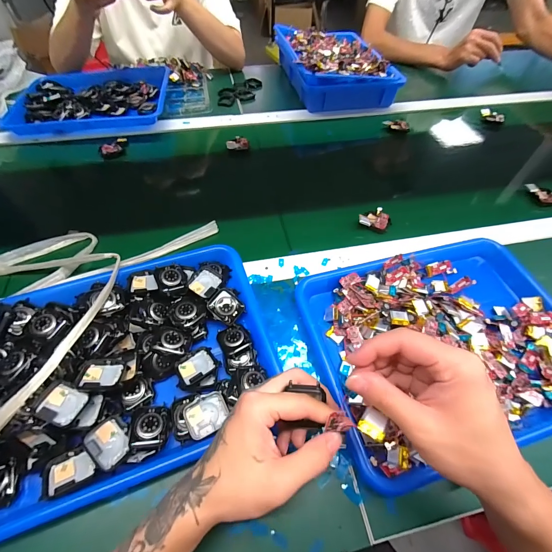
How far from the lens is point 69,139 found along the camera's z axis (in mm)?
613

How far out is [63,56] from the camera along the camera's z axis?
69.9cm

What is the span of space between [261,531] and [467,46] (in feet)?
3.552

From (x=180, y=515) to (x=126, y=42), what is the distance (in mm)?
1071

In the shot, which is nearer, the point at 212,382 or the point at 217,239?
the point at 212,382

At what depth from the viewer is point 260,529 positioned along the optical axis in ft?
0.883

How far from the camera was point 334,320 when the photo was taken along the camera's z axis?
1.231 feet

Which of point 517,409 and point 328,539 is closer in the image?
point 328,539

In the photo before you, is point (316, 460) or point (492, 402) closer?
point (492, 402)

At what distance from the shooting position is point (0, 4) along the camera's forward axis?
5.666 ft

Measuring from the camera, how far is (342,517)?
28.1 centimetres

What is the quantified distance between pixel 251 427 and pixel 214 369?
12.9 centimetres

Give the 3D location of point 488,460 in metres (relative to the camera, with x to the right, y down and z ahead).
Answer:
(0.131, 0.114, 0.180)

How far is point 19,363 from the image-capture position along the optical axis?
31.0cm

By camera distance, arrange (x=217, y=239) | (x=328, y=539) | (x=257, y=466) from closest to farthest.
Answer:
1. (x=257, y=466)
2. (x=328, y=539)
3. (x=217, y=239)

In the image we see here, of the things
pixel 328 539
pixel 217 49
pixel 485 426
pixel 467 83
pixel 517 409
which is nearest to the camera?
pixel 485 426

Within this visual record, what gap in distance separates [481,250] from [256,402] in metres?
0.419

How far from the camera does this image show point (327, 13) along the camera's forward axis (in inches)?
80.10

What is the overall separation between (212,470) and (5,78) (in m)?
0.960

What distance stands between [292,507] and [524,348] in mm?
333

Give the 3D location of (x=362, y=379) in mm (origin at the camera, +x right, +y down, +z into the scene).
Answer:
(63, 75, 211)

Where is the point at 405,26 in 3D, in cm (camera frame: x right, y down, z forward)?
(41.6, -80.2, 93.6)

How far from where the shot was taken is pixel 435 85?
827 mm
